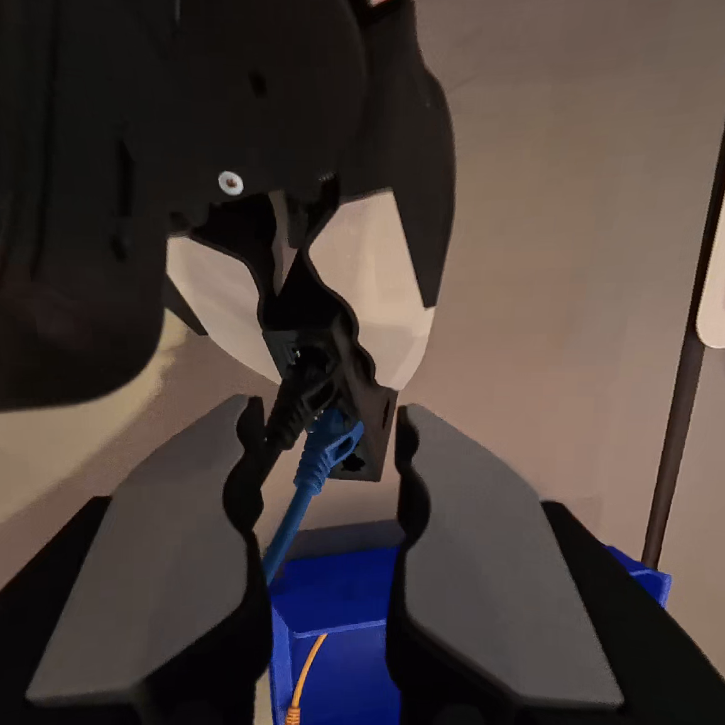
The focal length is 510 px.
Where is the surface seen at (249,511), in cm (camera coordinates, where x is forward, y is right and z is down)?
(9.5, -2.2, 3.0)

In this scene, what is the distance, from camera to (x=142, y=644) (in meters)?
0.059

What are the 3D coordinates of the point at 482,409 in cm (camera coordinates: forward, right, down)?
(41.1, 9.5, 4.3)

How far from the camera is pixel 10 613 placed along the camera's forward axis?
0.062m

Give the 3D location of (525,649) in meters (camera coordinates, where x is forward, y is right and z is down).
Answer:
(0.063, 0.021, 0.038)

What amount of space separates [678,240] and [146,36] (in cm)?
45.4

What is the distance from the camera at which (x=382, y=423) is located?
204mm

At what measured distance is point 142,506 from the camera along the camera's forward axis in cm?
8.4

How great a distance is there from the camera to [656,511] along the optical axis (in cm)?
48.9

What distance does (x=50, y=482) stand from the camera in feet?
1.079

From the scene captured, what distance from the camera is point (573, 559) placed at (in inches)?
3.09

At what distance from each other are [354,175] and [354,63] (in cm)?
2.5

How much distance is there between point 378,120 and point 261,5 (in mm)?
30

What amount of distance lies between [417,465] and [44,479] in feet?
1.085

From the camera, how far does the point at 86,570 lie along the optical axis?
0.070 metres

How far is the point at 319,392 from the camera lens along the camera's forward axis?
0.154m
